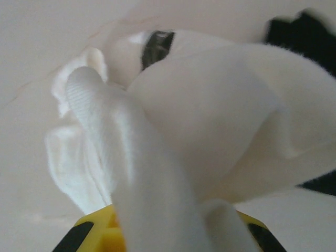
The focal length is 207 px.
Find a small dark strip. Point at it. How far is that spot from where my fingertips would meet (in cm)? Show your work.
Where the fingertips would meet: pixel (169, 199), depth ≈ 9.4 cm
Small dark strip: pixel (157, 46), depth ≈ 24.3 cm
Forward = object depth - fingertip depth = 24.3 - 9.4 = 14.9 cm
Right of the fingertips ≈ -1.2 cm
Down from the fingertips ≈ -12.8 cm
Distance = √(forward² + right² + down²) = √(14.9² + (-1.2)² + (-12.8)²) = 19.7 cm
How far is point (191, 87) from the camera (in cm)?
20.2
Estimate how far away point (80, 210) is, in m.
0.24
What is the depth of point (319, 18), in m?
0.22
